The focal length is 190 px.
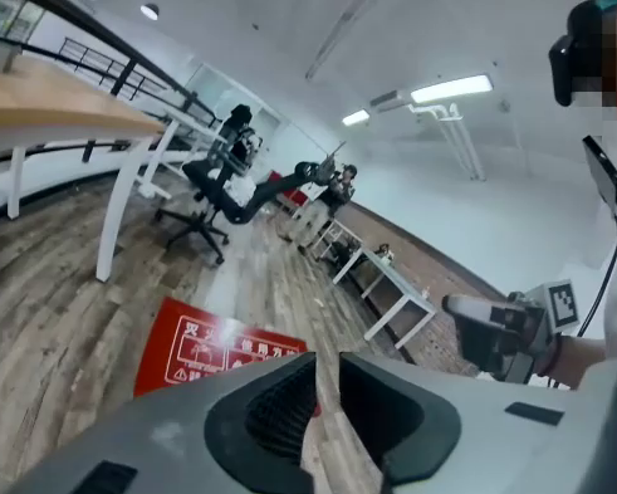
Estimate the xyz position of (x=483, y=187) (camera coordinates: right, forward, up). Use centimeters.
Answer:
(255.8, 210.3, 93.4)

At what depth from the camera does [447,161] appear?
2834 mm

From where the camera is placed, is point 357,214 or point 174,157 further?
point 357,214

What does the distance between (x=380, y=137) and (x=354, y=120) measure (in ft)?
2.963

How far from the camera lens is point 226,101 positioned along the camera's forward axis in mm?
4645

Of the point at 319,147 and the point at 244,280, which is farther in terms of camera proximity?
the point at 319,147

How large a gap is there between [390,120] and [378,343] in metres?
4.009

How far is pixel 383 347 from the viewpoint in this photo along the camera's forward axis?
1.985 meters

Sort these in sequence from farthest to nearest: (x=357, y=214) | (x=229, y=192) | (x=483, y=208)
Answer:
(x=357, y=214) > (x=483, y=208) > (x=229, y=192)

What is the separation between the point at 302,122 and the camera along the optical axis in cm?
487.6

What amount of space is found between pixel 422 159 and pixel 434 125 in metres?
0.881

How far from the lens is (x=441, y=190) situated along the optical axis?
2.731m

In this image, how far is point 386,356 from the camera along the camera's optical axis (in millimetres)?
1846

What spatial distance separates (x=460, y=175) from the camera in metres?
2.515

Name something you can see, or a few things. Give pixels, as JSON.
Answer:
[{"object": "box", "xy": [218, 348]}]

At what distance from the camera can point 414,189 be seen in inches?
129.16

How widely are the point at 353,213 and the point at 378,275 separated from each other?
219.7cm

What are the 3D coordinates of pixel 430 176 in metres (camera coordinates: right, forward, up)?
(2.259, 3.061, 1.368)
